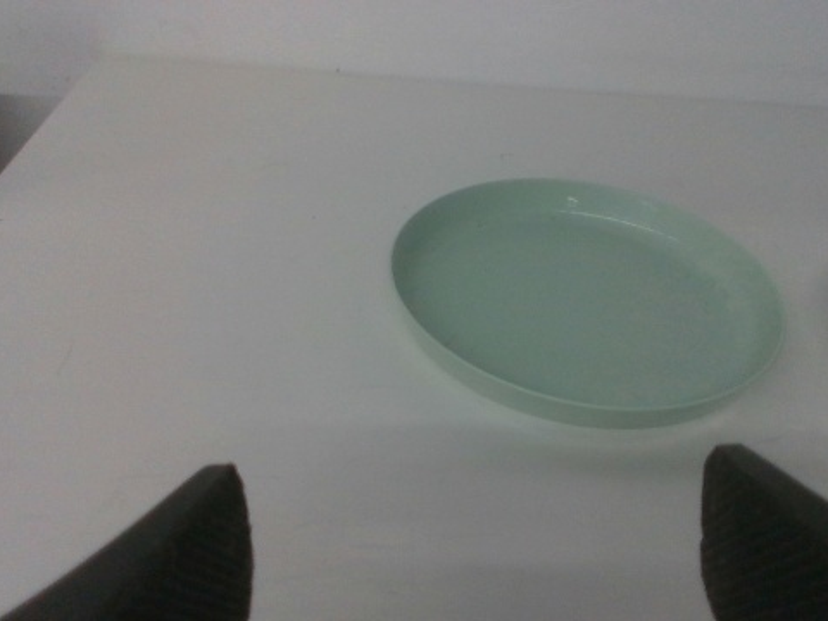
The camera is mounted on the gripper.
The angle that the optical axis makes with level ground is 37°.
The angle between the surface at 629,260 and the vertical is 90°.
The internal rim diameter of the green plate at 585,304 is 18 cm.
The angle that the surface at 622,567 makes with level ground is 0°.
